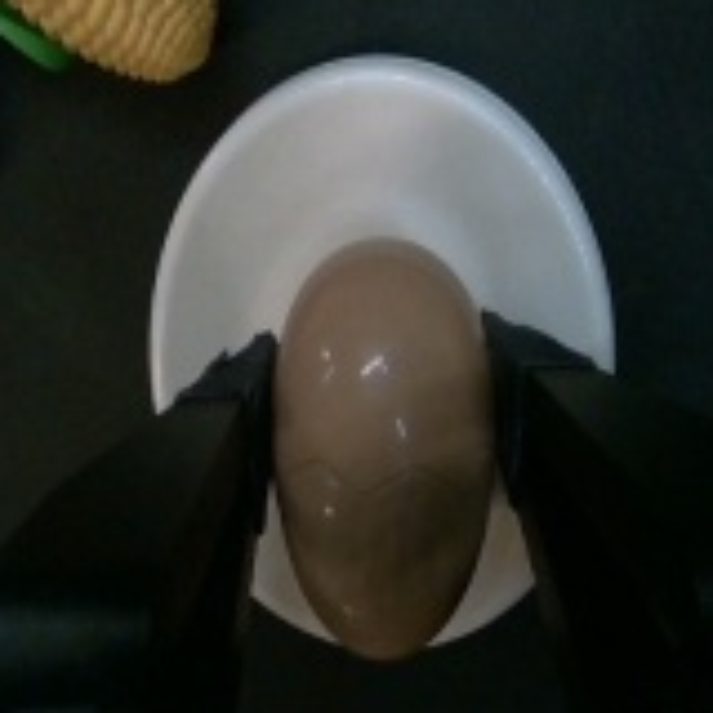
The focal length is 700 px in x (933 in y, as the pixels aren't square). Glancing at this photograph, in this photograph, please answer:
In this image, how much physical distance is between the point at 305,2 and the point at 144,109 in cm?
3.9

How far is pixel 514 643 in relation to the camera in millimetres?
161

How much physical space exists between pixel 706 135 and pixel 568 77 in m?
0.028

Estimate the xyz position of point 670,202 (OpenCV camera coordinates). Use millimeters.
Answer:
(62, -23, 136)

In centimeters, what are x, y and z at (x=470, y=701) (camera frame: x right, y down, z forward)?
(2.6, 5.9, 16.5)

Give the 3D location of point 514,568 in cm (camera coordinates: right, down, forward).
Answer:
(3.2, 3.2, 14.6)

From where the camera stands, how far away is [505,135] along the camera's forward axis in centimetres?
12.5

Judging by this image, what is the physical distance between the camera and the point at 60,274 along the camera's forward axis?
15.7 cm

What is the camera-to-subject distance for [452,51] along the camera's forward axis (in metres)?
0.135

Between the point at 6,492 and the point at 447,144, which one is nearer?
the point at 447,144

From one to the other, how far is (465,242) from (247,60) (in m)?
0.053

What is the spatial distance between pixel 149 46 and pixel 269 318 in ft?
0.157

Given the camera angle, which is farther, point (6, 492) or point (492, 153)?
point (6, 492)

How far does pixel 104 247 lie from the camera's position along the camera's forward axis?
15.4 centimetres

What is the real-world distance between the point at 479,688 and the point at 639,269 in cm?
7.9

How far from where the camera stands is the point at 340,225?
138 millimetres

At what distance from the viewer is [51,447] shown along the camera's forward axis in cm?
16.7

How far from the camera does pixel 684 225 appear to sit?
0.137 meters

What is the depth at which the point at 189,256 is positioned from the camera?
0.137 m
